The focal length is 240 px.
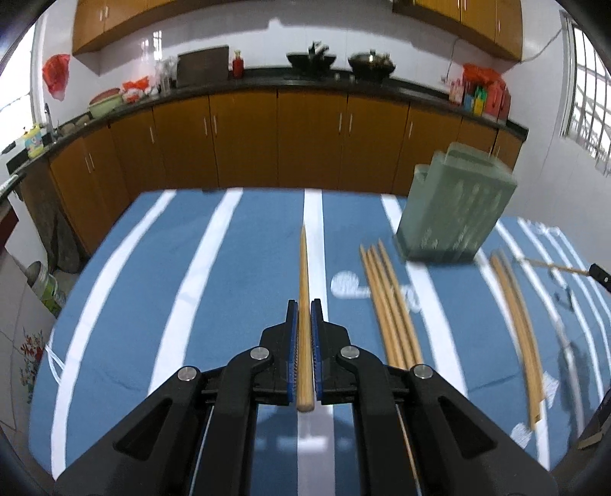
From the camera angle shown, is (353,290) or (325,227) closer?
(353,290)

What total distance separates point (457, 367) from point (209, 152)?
4.792 ft

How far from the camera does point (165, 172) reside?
4.229ft

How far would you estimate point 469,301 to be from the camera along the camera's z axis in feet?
0.768

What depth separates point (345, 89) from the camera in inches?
41.05

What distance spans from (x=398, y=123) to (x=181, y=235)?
1342 millimetres

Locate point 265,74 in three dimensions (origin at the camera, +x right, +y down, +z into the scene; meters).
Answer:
(-0.285, -1.259, 1.364)

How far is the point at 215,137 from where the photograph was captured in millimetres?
1185

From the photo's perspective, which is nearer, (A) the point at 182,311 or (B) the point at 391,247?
(A) the point at 182,311

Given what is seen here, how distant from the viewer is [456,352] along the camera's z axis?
187 mm

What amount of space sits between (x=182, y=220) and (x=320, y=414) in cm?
31.0

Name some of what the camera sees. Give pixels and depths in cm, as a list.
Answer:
- perforated sage-green plastic utensil holder (455, 214): 22.6 cm

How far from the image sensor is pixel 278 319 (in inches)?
8.50

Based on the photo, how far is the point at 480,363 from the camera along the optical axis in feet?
0.570

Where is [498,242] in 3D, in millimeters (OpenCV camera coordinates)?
(360, -10, 328)

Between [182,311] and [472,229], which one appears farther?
[472,229]

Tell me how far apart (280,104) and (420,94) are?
103.8 cm

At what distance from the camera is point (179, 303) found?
218 millimetres
